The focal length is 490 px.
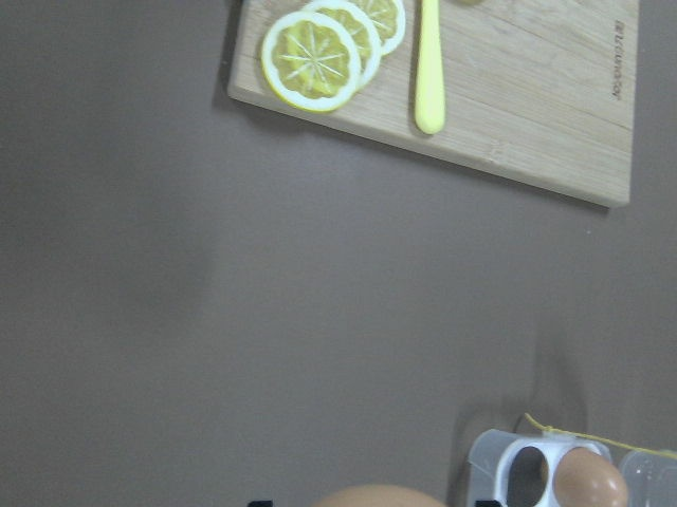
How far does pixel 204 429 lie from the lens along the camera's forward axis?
267mm

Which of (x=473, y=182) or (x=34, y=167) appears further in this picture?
(x=473, y=182)

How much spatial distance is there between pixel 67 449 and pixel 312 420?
0.129 meters

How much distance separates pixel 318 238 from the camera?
304 mm

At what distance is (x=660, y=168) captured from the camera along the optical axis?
452mm

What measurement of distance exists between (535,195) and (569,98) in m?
0.080

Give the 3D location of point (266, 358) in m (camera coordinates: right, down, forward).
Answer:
(-0.042, 0.059, 0.284)

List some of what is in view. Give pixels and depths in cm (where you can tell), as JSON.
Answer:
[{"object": "held egg", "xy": [370, 496]}, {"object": "box", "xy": [528, 471], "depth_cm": 35.5}]

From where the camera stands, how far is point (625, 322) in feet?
1.364

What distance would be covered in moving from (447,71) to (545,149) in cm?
9.8

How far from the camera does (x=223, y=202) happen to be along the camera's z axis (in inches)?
11.06

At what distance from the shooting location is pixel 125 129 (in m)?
0.262

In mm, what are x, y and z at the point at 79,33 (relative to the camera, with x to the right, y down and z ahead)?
(-136, -117, 256)

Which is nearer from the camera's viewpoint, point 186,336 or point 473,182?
point 186,336

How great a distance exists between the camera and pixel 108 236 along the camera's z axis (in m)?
0.255

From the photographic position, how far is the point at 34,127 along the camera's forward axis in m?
0.244

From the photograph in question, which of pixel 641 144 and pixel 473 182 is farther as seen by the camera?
pixel 641 144

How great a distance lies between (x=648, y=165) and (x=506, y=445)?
0.296 meters
